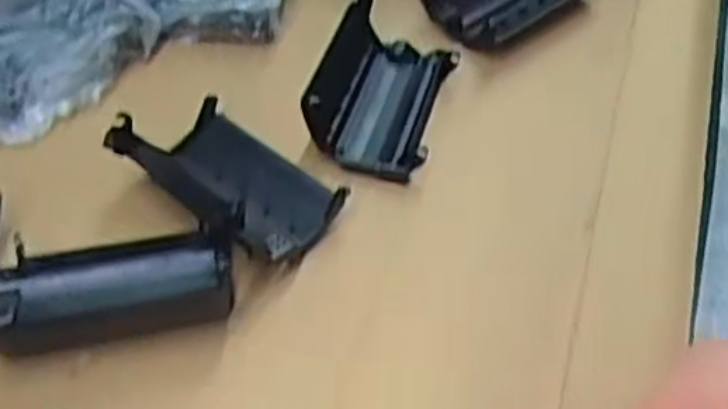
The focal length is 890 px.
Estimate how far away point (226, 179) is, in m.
0.282
